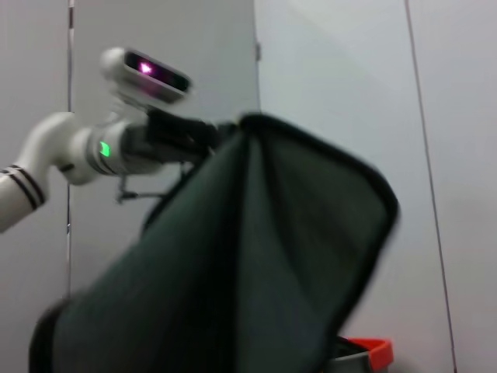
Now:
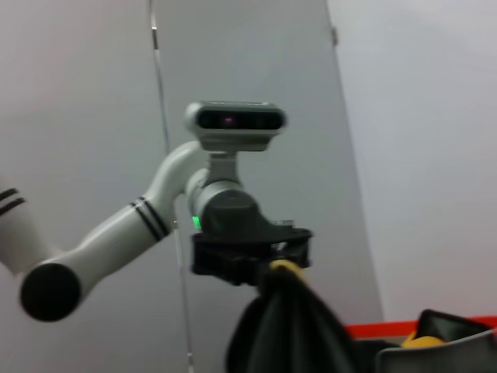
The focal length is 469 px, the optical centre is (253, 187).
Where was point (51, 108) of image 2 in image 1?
out of view
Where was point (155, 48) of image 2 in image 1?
[70, 27]
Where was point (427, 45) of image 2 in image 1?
[343, 74]
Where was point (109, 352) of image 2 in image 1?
out of view
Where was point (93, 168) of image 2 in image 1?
out of view
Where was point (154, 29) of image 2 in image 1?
[71, 7]
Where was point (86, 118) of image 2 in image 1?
out of view
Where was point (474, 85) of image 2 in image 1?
[379, 118]
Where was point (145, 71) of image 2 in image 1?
[55, 49]
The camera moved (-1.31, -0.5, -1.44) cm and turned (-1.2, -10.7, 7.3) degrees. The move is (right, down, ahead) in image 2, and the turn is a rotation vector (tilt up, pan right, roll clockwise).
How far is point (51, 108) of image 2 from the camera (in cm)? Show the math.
In image 1: out of view, so can't triangulate
Depth by eye ≈ 86.8 cm
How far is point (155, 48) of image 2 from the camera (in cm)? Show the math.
In image 1: (70, 27)
Lens distortion: small
With the camera's turn undone = (70, 27) rotated by (1.2, 10.7, -7.3) degrees = (146, 43)
Parallax in x = 146 - 155 = -9 px, too small to triangulate
Depth by eye ≈ 93.7 cm
